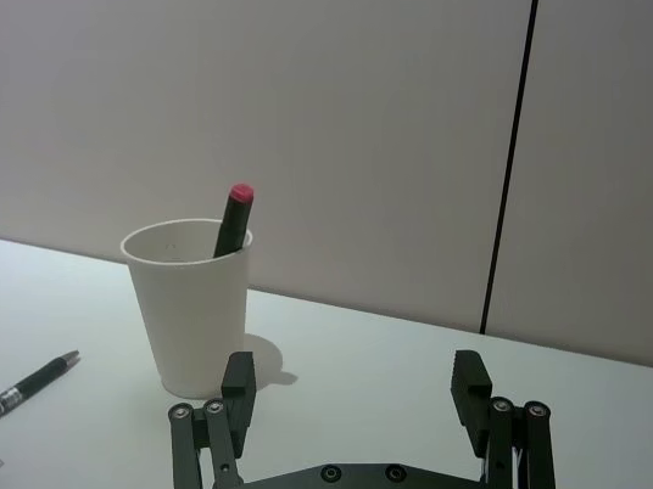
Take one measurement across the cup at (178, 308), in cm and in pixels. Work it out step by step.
True size ~ 6.8 cm
Edges: (140, 308), (245, 308)
Apparent size = 245 - 140 = 105 px
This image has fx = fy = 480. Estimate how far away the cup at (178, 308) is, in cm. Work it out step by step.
Depth = focal length * true size / apparent size = 480 * 6.8 / 105 = 31.1 cm
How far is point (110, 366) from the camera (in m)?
0.379
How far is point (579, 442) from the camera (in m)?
0.315
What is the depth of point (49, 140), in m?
0.542
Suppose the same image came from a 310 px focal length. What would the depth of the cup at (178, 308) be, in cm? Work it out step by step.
Depth = focal length * true size / apparent size = 310 * 6.8 / 105 = 20.1 cm
